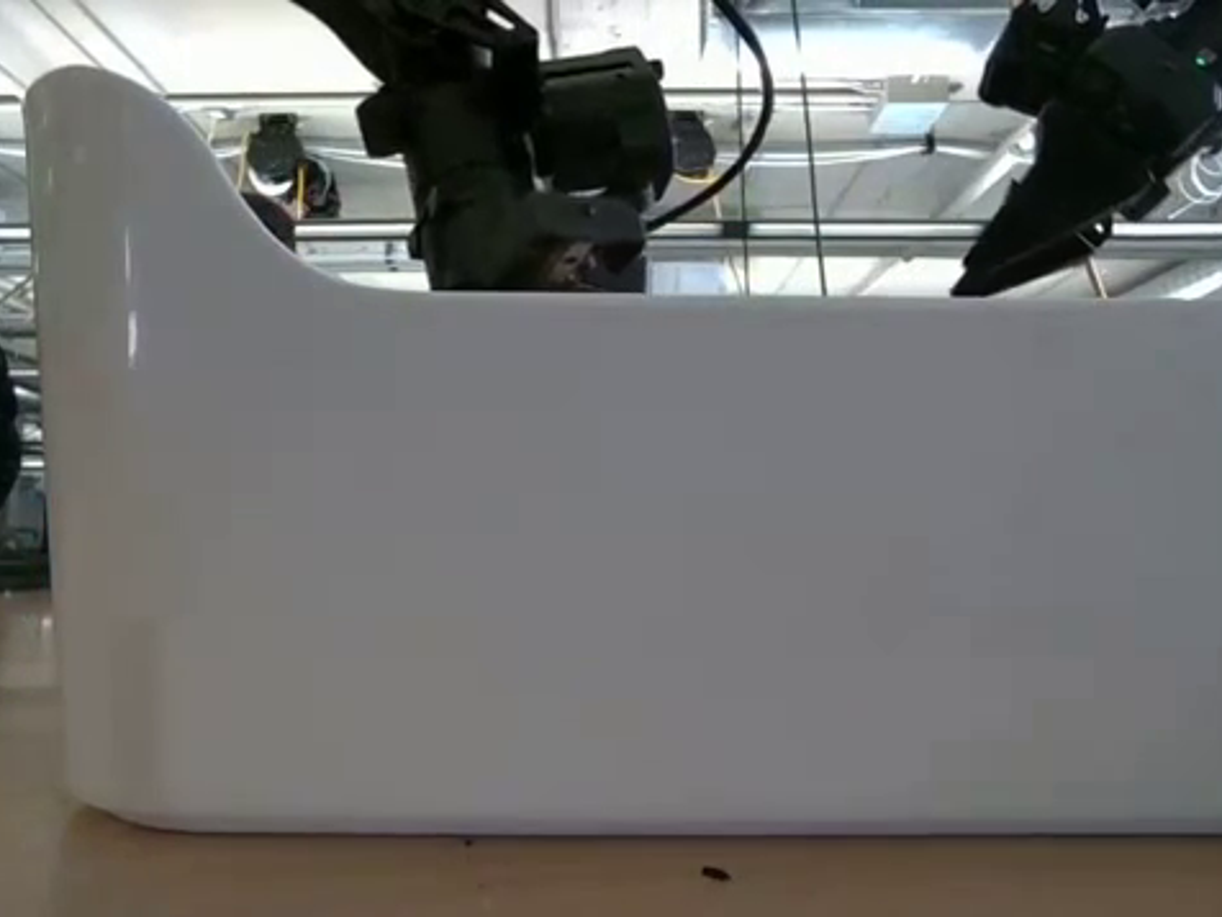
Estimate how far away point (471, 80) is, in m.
0.446
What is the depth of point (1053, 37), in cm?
40.0
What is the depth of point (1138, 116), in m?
0.370
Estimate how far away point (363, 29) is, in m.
0.423
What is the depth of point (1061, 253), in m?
0.454
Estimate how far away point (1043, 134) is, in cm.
38.7
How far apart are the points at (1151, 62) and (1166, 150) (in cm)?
3.6
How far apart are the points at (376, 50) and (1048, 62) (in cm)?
33.8
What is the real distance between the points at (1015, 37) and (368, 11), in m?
0.319
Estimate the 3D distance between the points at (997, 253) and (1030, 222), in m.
0.019
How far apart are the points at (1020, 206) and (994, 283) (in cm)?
6.7
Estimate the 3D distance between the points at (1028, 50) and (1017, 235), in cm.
9.9
